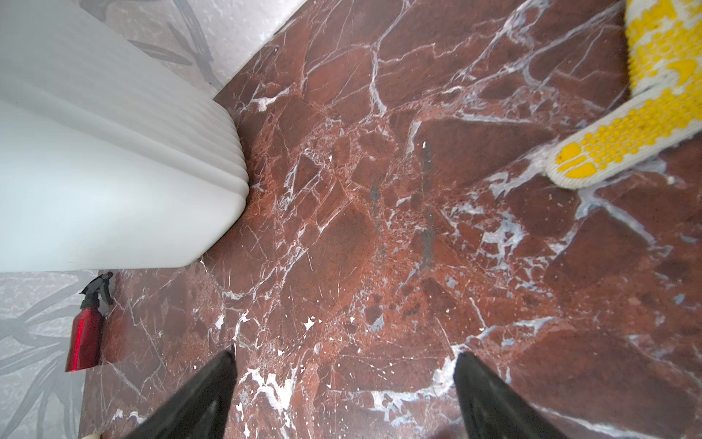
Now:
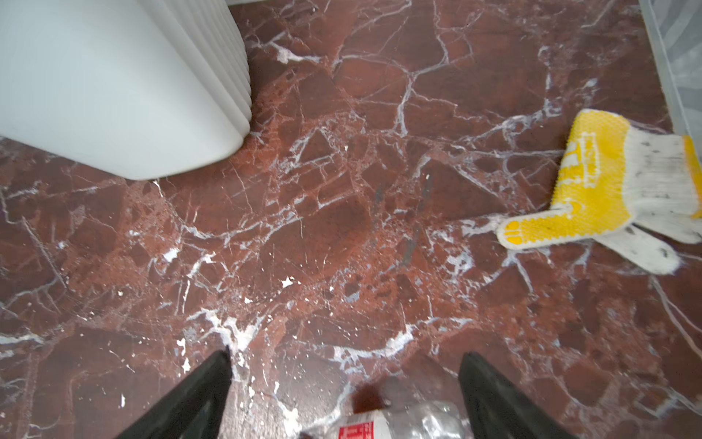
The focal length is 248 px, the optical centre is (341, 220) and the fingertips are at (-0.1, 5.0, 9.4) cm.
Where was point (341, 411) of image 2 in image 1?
out of view
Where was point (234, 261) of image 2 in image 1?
[263, 313]
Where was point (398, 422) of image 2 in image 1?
out of view
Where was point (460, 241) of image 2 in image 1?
[494, 208]
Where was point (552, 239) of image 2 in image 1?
[658, 141]
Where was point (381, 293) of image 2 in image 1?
[408, 311]
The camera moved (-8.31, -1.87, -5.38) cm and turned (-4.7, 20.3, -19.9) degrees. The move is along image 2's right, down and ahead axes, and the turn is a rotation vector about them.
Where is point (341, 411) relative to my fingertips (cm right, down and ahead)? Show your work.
Match in image 1: out of view, so can't triangulate
Depth by eye ≈ 24.3 cm
Right of the camera ≈ 0.0 cm
Down from the camera ≈ 17.5 cm
Offset = (right, down, depth) - fingertips = (0.0, 17.5, 24.3) - (-0.1, 5.0, 9.4) = (0.1, 12.5, 14.9) cm
Between the fingers? no
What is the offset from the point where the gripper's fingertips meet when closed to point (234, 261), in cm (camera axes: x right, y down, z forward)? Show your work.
Match in image 1: (263, 313)
Lens distortion: small
Corrected for the turn = (263, 313) rotated by (4.7, -20.3, 19.9) degrees = (122, 254)
Parallax in x = 122 - 234 = -112 px
Pixels from centre = 122 - 341 = -219 px
Depth = (focal length × move right - pixels from centre × move ahead) / parallax = (248 × (-8.31) - (-219) × (-5.38)) / (-112) = (-2060.88 - 1178.22) / (-112) = -3239.1 / (-112) = 28.9 cm
Right of the camera ≈ -12.5 cm
Down from the camera ≈ 4.4 cm
Offset = (right, down, depth) - fingertips = (-12.5, 4.4, 28.9) - (-0.1, 5.0, 9.4) = (-12.4, -0.6, 19.5) cm
Between the fingers? no
